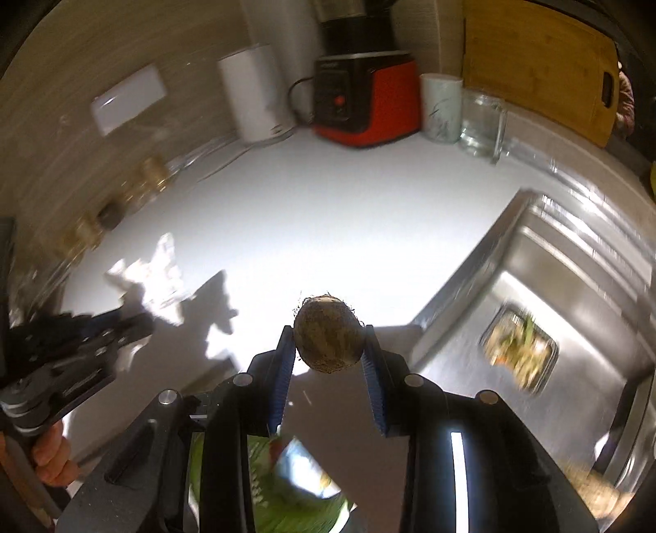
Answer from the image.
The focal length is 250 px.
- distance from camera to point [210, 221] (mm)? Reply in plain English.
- The camera sees point [210, 221] at a depth of 387 millimetres.
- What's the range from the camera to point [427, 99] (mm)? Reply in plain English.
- The camera sees point [427, 99] at a depth of 371 millimetres.
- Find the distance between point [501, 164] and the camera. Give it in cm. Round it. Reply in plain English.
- Relative to the camera, point [501, 164] sits at a depth of 36 centimetres.
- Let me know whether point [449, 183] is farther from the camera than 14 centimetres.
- yep
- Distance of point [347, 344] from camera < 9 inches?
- yep
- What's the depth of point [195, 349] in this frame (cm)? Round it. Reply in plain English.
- The distance between the lens and point [195, 349] is 24 centimetres.
